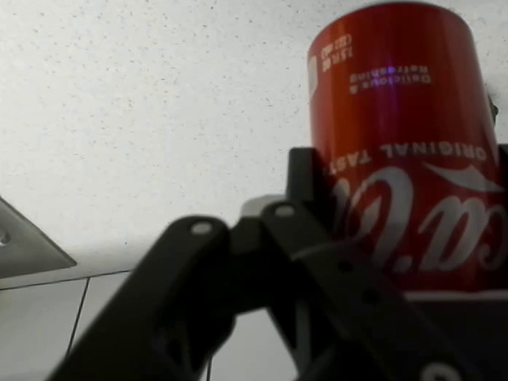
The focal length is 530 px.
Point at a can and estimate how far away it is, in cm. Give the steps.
Location: (394, 86)
Edges: (321, 169), (495, 136)
Size in the image = sqrt((495 - 321)^2 + (169 - 136)^2) = 177 px
Actual size: about 5.0 cm
Depth = focal length * actual size / size in the image = 530 * 5.0 / 177 = 15.0 cm
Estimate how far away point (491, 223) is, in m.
0.133
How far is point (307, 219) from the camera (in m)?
0.120
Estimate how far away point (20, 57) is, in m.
0.468
